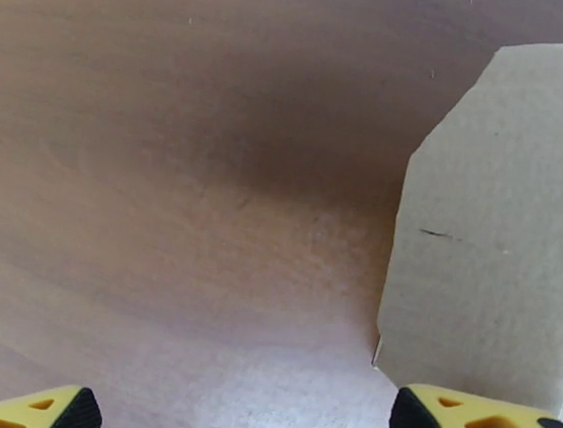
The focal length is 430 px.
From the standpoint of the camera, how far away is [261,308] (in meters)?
0.231

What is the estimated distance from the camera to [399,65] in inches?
9.63

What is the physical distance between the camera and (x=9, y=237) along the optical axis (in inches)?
8.91

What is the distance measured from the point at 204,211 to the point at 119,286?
0.065 meters

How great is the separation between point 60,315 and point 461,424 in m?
0.229

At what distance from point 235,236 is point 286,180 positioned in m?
0.042

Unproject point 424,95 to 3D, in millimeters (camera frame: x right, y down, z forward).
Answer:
(89, -72, 244)

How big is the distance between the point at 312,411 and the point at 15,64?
0.966 ft

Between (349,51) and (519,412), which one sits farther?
(349,51)

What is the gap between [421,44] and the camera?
0.809ft

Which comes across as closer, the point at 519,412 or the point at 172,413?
the point at 519,412

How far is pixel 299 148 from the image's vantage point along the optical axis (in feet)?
0.781

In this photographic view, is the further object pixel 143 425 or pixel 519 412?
pixel 143 425

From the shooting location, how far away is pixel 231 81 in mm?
239

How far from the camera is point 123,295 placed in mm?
228

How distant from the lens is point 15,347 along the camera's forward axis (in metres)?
0.221

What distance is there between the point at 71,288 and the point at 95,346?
0.038 meters

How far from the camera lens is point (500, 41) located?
251mm

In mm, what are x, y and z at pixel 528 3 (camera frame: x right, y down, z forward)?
(198, -160, 255)

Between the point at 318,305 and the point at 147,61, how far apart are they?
0.175 m

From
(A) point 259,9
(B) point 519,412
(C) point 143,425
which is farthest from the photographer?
(A) point 259,9

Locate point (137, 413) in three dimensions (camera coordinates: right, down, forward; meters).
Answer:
(-0.084, 0.120, 0.223)

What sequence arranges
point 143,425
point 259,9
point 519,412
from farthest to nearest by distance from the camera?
point 259,9
point 143,425
point 519,412
